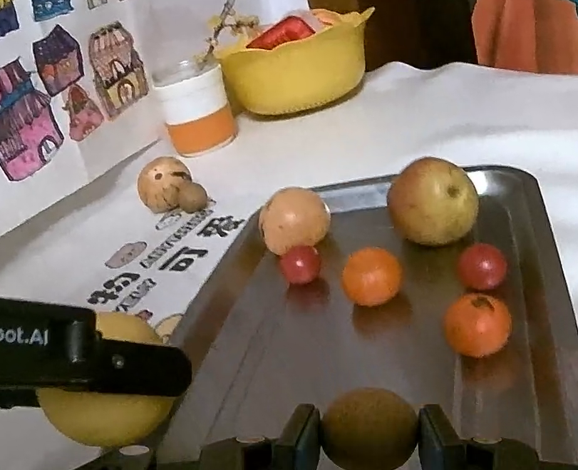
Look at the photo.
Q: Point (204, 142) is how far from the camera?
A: The camera depth at point (204, 142) is 624 mm.
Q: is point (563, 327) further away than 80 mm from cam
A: Yes.
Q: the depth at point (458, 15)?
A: Along the camera's viewing axis, point (458, 15) is 866 mm out.
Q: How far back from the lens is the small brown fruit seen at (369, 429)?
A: In this image, the depth of the small brown fruit seen at (369, 429) is roughly 125 mm.
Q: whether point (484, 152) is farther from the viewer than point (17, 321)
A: Yes.
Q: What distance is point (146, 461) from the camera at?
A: Seen from the camera, point (146, 461) lies at a depth of 84 mm.
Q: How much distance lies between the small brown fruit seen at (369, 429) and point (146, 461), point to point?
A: Between the small brown fruit seen at (369, 429) and point (146, 461), the distance is 62 mm.
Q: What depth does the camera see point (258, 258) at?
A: The image puts point (258, 258) at a depth of 366 mm.
